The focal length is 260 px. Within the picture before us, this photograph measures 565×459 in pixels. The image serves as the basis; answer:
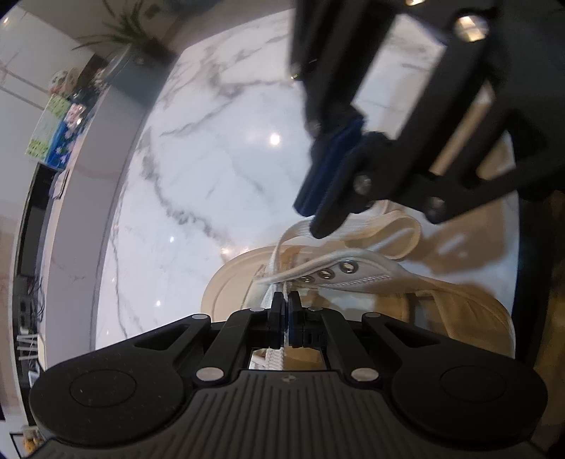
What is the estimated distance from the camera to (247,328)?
9.7cm

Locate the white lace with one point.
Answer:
(279,279)

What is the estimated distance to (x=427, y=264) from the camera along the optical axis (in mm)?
191

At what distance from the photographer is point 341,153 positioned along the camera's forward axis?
0.297 ft

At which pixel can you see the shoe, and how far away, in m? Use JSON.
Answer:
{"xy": [441, 304], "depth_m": 0.120}

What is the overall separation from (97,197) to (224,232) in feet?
4.190

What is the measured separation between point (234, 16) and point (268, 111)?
1539 mm

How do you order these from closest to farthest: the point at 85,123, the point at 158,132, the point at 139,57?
the point at 158,132, the point at 139,57, the point at 85,123

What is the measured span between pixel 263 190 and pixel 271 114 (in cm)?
10.0

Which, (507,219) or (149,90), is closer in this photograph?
(507,219)

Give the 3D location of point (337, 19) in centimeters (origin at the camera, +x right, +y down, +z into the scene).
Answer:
(1.8, -7.8, 7.1)

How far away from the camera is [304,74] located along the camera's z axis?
0.094m

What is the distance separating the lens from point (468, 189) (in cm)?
5.3

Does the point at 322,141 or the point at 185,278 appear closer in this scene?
the point at 322,141

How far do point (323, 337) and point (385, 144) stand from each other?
0.077 m

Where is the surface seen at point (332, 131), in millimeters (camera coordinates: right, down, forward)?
(16, -37, 90)

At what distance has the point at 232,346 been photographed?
7.7cm

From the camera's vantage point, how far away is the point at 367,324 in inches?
3.76

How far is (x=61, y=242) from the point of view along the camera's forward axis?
3.154 ft
